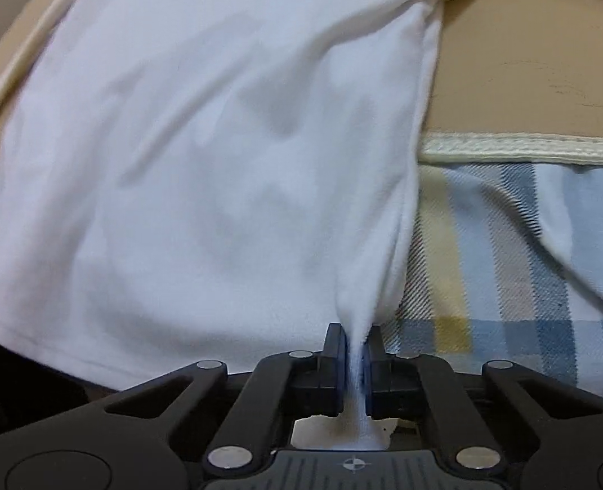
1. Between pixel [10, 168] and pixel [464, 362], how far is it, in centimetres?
33.9
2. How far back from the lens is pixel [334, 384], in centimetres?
9.4
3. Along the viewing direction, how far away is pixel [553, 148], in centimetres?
16.7
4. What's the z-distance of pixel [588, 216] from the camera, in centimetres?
15.5
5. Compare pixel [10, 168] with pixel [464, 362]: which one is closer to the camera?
pixel [464, 362]
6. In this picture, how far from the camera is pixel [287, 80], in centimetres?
18.8
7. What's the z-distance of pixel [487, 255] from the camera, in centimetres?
16.7
